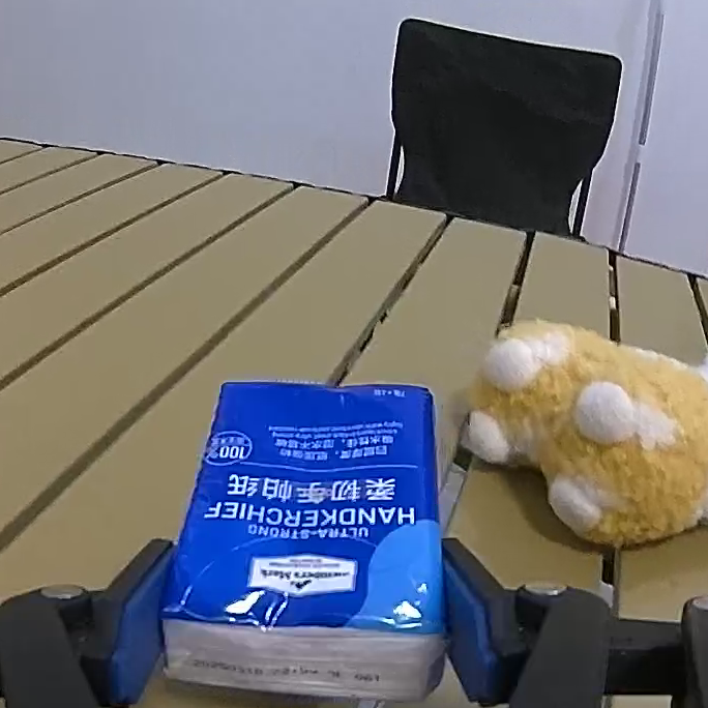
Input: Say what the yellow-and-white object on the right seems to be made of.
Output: Soft, fuzzy plush fabric
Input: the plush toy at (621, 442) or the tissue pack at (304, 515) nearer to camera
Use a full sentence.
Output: Between the plush toy at (621, 442) and the tissue pack at (304, 515), the one that comes first in depth is the tissue pack.
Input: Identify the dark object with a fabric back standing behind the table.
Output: It is a chair with a dark fabric backrest.
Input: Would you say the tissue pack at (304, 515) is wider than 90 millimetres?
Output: nope
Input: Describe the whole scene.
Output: A gripper holds a blue pack of Member's Mark handkerchief tissues above a tan slatted table. A fuzzy yellow-and-white plush toy lies to the right. A dark chair stands beyond the table in front of a pale wall.
